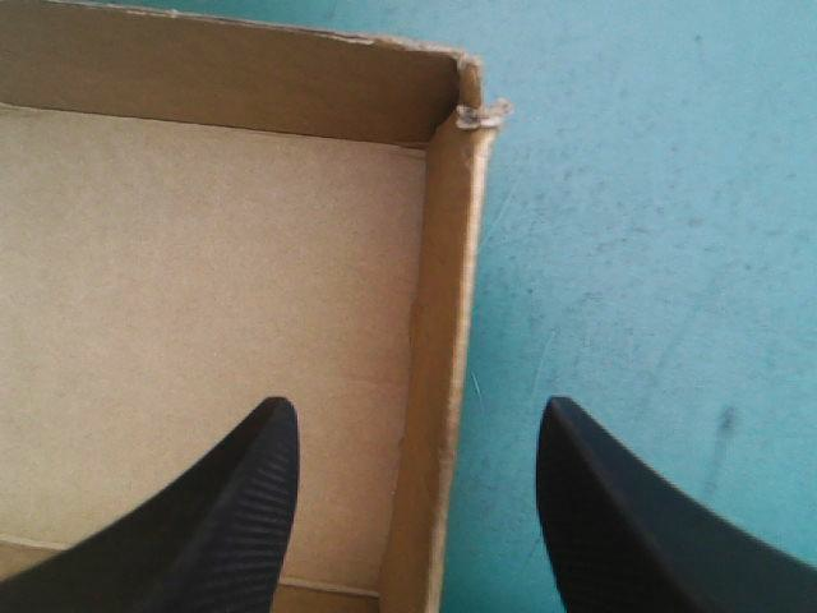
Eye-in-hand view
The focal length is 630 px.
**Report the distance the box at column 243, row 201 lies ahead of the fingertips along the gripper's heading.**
0.138 m along the approach axis.

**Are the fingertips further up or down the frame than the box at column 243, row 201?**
In the frame, the fingertips appear further down.

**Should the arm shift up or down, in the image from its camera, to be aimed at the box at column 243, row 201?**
Move the hand up.

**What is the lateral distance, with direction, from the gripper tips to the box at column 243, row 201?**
Close to 0.066 m left.

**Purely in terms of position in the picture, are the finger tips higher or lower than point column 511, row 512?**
The finger tips are higher in the picture.

